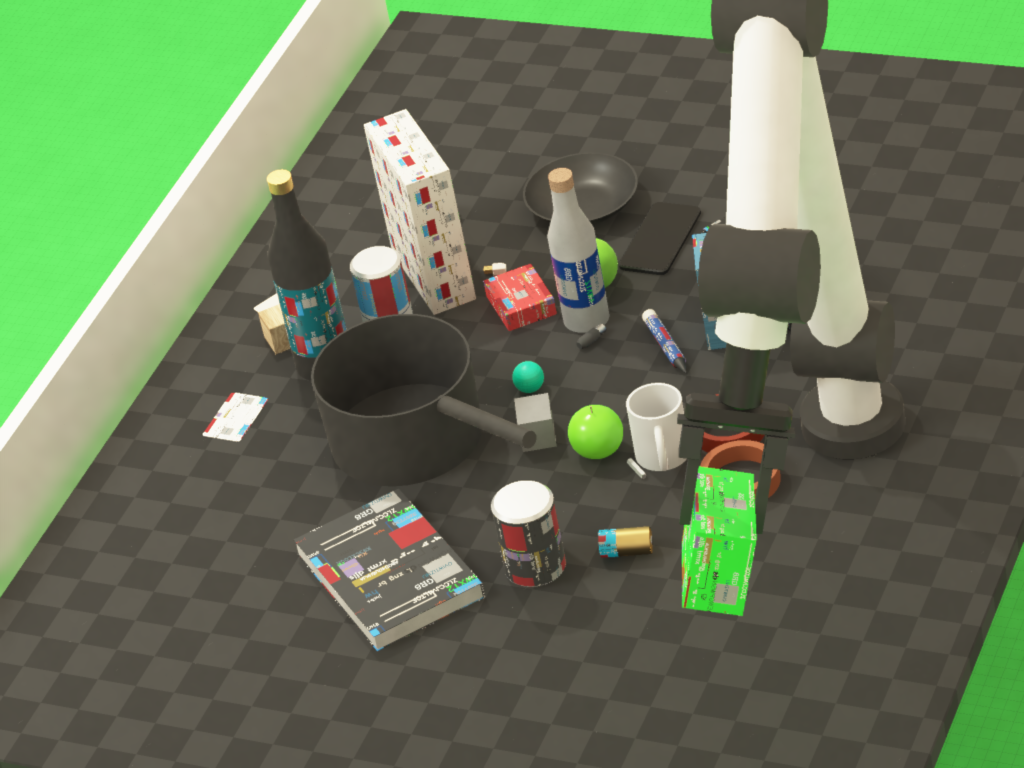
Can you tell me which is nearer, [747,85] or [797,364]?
[747,85]

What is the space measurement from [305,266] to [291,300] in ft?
0.192

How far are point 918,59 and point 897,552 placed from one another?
3.284ft

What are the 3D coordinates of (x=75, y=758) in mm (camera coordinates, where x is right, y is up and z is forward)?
(-505, -433, 4080)

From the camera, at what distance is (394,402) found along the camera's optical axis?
448.2 cm

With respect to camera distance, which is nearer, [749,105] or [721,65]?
[749,105]

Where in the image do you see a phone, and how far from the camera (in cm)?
(660, 238), 465.1 cm

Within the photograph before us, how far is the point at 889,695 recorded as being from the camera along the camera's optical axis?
395.3 cm

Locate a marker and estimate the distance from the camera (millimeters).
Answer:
(664,340), 4472 millimeters

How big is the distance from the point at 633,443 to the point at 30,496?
76.1cm

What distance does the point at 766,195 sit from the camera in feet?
11.980

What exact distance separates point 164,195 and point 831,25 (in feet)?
3.947

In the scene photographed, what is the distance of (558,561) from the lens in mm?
4173

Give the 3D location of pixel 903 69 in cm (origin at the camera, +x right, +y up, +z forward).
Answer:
(54.1, 43.4, 487.3)

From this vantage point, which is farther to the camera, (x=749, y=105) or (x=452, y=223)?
(x=452, y=223)

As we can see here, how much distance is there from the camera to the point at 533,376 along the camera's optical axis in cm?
443.5

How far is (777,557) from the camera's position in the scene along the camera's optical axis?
4.155 m

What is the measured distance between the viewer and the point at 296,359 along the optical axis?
454.2 cm

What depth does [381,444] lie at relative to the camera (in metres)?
4.318
